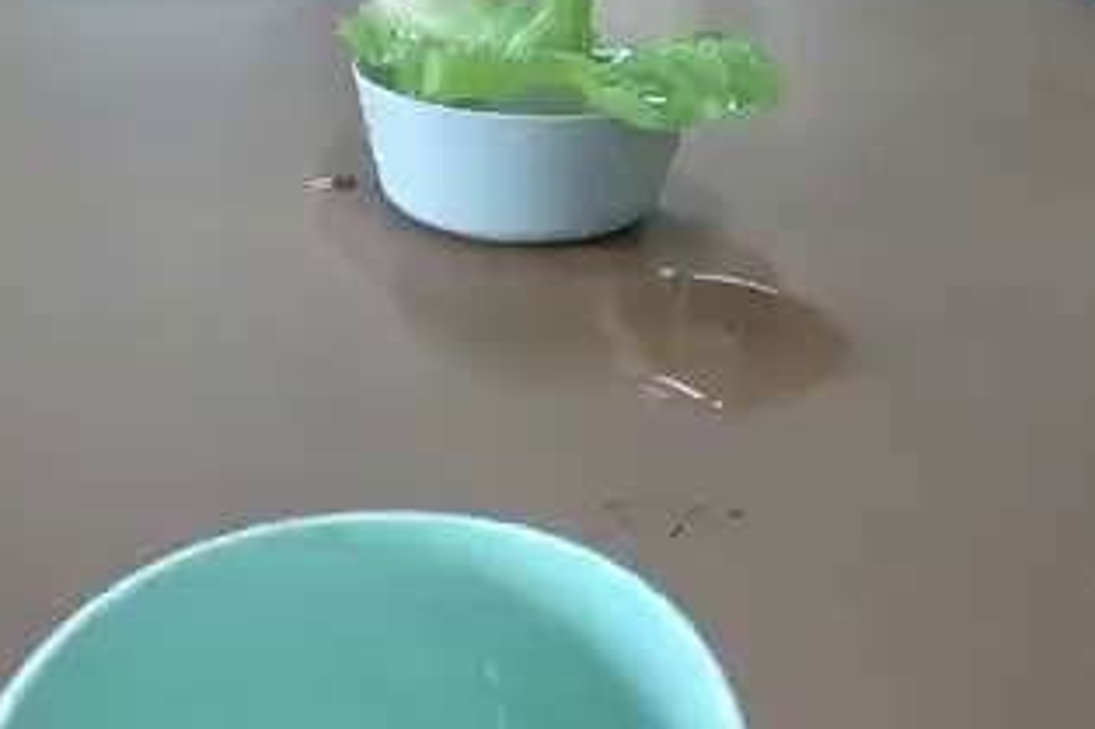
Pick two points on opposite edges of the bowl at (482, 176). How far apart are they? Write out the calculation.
Actual size ≈ 9.9 cm
Edges: (370, 144), (658, 201)
Apparent size = sqrt((658 - 370)^2 + (201 - 144)^2) = 294 px
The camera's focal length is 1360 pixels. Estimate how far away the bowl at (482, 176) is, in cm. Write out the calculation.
Depth = focal length * actual size / apparent size = 1360 * 9.9 / 294 = 45.8 cm
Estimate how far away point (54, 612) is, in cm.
27.0
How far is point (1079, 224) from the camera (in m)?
0.489
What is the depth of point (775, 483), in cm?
32.4
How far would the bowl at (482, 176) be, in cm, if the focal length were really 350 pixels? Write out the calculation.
Depth = focal length * actual size / apparent size = 350 * 9.9 / 294 = 11.8 cm
